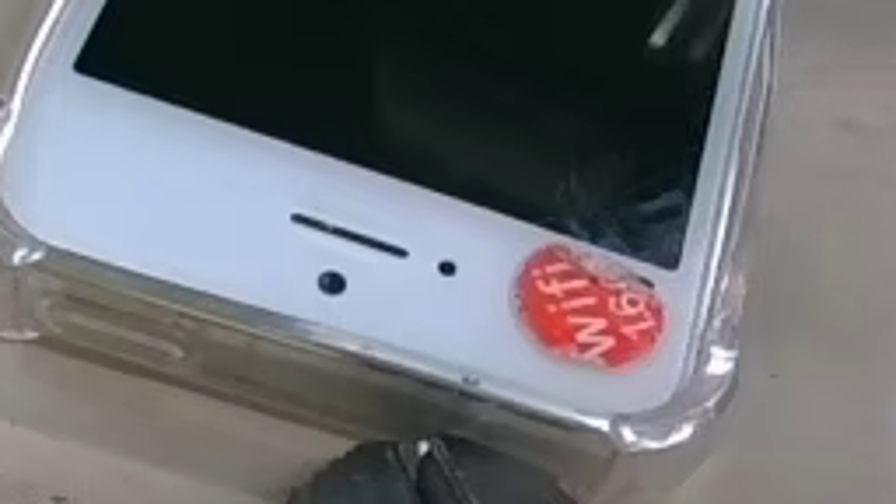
How wide does the hand have to open to take the red sticker?
1.1 cm

